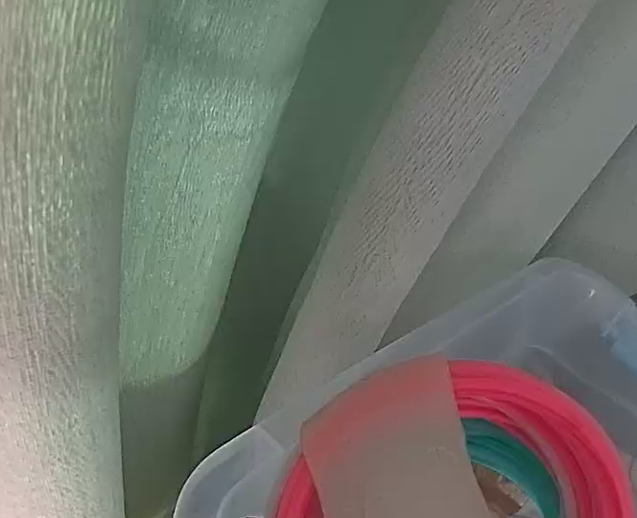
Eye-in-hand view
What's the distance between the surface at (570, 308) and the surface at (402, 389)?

roughly 25 centimetres

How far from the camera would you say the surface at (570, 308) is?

The camera is 32 centimetres from the surface at (570, 308).

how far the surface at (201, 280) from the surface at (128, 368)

Looks like 6 centimetres.

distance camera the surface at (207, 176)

Its depth is about 24 centimetres.

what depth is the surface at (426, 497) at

The depth is 9 centimetres.

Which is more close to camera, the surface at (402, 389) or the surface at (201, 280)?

The surface at (402, 389) sits closer.

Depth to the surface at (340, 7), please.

I'd say 23 centimetres.

